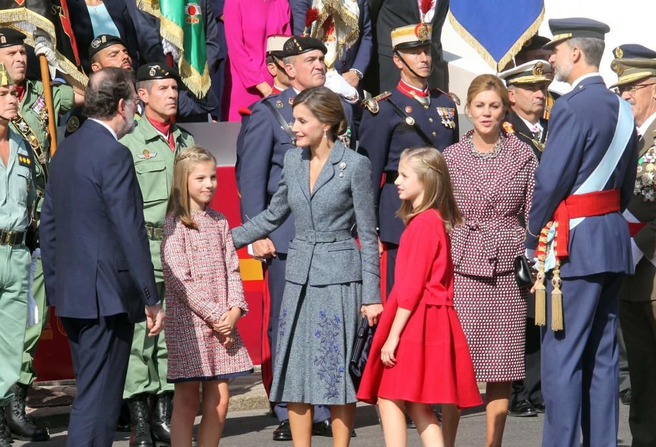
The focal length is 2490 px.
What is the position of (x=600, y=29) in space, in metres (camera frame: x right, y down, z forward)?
(1.36, -0.97, 12.41)

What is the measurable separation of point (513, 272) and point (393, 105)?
262cm

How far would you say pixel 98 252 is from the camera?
38.3 ft

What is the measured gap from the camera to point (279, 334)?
503 inches

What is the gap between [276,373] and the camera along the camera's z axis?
41.1 ft

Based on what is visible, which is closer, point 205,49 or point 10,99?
point 10,99

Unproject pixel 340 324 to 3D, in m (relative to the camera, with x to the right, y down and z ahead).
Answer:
(0.06, 0.50, 12.45)

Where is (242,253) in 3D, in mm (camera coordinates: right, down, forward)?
(-616, 220, 17922)

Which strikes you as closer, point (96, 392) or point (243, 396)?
point (96, 392)

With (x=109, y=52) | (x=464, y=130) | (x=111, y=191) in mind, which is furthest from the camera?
(x=464, y=130)

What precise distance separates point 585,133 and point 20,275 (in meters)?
3.57

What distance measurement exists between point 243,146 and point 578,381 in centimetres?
373

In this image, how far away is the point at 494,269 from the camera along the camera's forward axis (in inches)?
523

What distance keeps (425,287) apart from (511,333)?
158 centimetres

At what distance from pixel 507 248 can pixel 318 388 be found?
1552 millimetres

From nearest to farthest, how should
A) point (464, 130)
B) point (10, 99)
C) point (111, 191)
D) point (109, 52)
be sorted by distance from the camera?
point (111, 191) < point (10, 99) < point (109, 52) < point (464, 130)

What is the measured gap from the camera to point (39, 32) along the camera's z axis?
16.5 m

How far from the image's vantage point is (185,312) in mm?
12977

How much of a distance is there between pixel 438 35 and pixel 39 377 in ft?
20.6

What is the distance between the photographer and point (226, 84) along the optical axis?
20062 mm

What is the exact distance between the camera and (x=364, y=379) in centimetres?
1200

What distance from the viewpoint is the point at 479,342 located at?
13.3 metres
